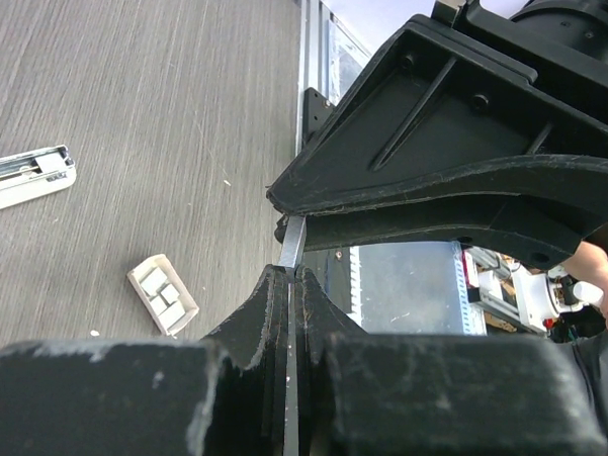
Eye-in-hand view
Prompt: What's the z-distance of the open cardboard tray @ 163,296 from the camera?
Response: The open cardboard tray @ 163,296 appears at a camera distance of 0.31 metres.

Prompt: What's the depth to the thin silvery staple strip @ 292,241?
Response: From the lens, the thin silvery staple strip @ 292,241 is about 0.14 metres away.

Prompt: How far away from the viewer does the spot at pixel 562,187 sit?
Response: The camera is separated from the spot at pixel 562,187 by 0.13 metres.

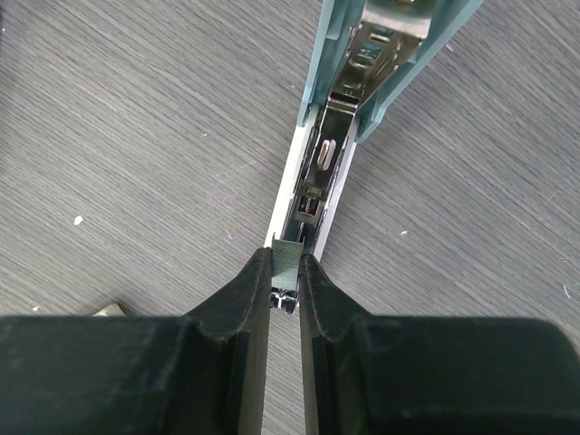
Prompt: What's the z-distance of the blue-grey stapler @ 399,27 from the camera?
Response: The blue-grey stapler @ 399,27 appears at a camera distance of 0.07 metres.

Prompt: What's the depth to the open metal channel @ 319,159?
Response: From the lens, the open metal channel @ 319,159 is about 0.14 metres away.

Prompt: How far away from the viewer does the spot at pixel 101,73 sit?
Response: The camera is separated from the spot at pixel 101,73 by 0.17 metres.

